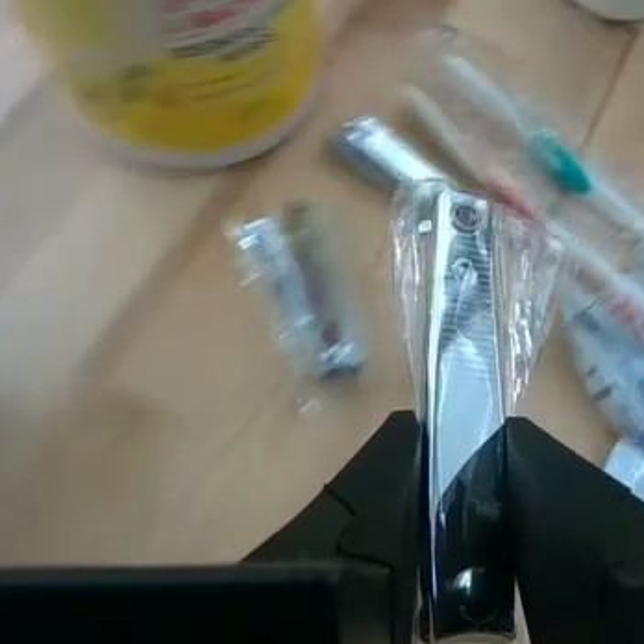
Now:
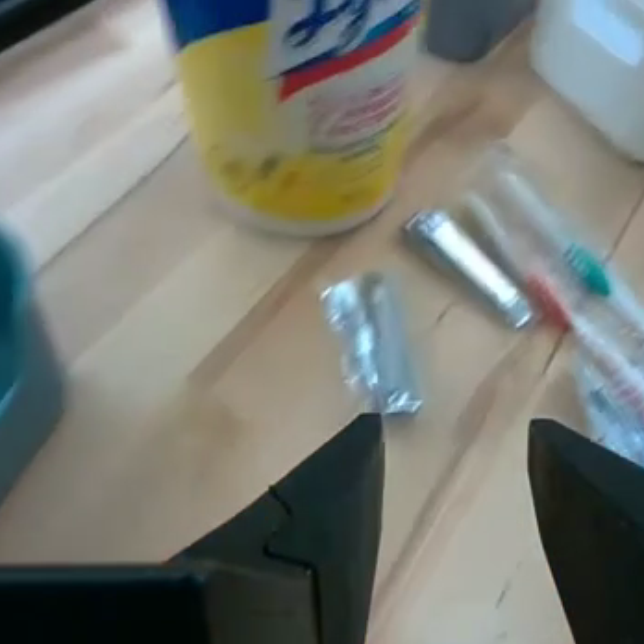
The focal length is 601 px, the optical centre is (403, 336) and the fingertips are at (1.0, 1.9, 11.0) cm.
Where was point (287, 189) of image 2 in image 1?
[167, 110]
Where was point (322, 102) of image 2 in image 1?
out of view
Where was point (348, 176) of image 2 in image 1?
[239, 82]
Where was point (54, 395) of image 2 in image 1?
out of view
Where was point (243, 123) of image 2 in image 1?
[90, 30]
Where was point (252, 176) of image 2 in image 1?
[119, 98]
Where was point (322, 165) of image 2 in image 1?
[200, 71]
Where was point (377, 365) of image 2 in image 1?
[308, 316]
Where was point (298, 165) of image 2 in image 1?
[170, 75]
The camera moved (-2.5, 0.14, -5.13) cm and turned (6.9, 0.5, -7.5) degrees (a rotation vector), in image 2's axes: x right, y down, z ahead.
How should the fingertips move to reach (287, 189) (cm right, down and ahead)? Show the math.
Same point in image 1: (167, 110)
Lens distortion: small
Without the rotation = (167, 110) rotated by (-6.9, -0.5, 7.5) degrees = (196, 161)
Shift in x = 196 - 287 = -91 px
Pixels from centre = 196 - 403 = -207 px
Depth = (focal length * move right - pixels from centre * move ahead) / shift = (601 * (-2.5) - (-207) * (-5.13)) / (-91) = (-1502.5 - 1061.91) / (-91) = -2564.41 / (-91) = 28.2 cm
Right of the camera = (x - centre x) * depth / focal length = (287 - 403) * 28.2 / 601 = -5.4 cm
Down from the camera = (y - centre y) * depth / focal length = (189 - 336) * 28.2 / 601 = -6.9 cm
From the fingertips = (right, down, depth) - fingertips = (-5.4, -6.9, 28.2) - (1.0, 1.9, 11.0) = (-6.4, -8.8, 17.2) cm
If I closed now, would that point be between the fingertips? no
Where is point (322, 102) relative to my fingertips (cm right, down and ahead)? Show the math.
Same point in image 1: out of view, so can't triangulate
Depth by eye ≈ 23.2 cm
Right of the camera = (x - centre x) * depth / focal length = (322 - 403) * 23.2 / 601 = -3.1 cm
Down from the camera = (y - centre y) * depth / focal length = (102 - 336) * 23.2 / 601 = -9.0 cm
From the fingertips = (right, down, depth) - fingertips = (-3.1, -9.0, 23.2) - (1.0, 1.9, 11.0) = (-4.1, -10.9, 12.2) cm
If I closed now, would that point be between the fingertips? no
